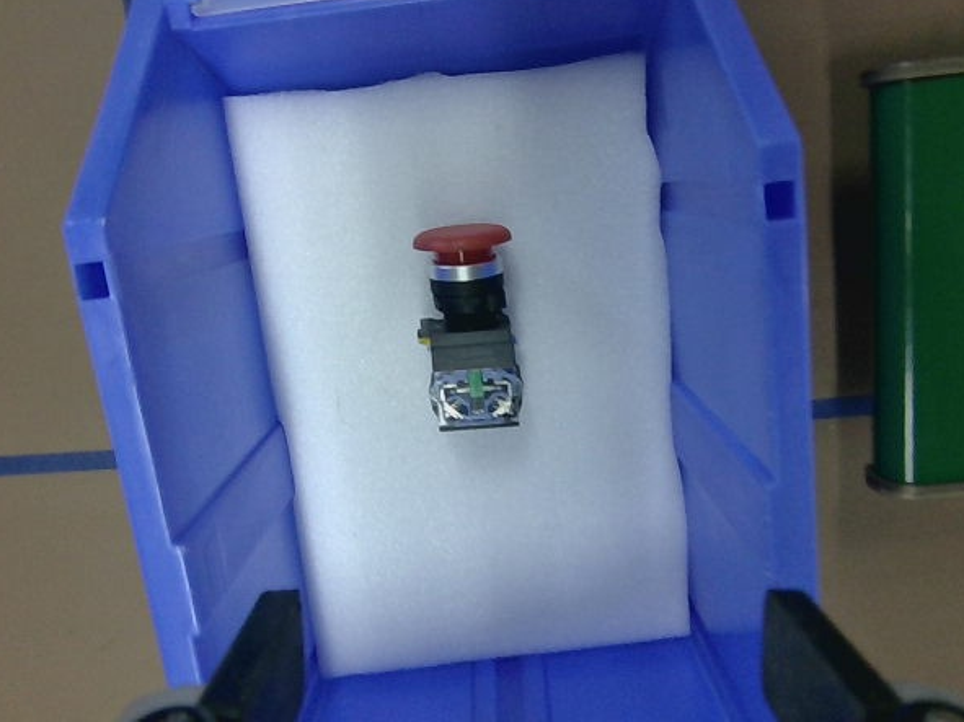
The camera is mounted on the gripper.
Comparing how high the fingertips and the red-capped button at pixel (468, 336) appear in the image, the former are lower.
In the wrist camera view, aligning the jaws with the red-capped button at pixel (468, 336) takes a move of 1.8 centimetres to the left and 4.1 centimetres up.
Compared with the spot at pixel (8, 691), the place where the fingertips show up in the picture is higher.
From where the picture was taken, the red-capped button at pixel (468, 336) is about 29.0 centimetres away.
